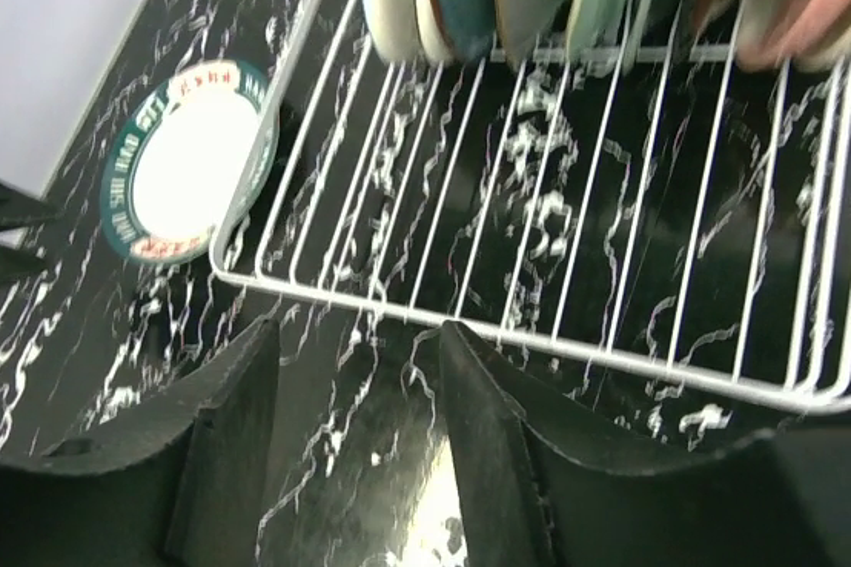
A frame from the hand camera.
**Question:** which way to nudge the arm for the rack @ (811, 381), left or right
1) left
2) right
**Answer:** 2) right

**Question:** how far do I still have to push forward to be even with the rack @ (811, 381)
1) 30mm
2) 56mm
**Answer:** 2) 56mm

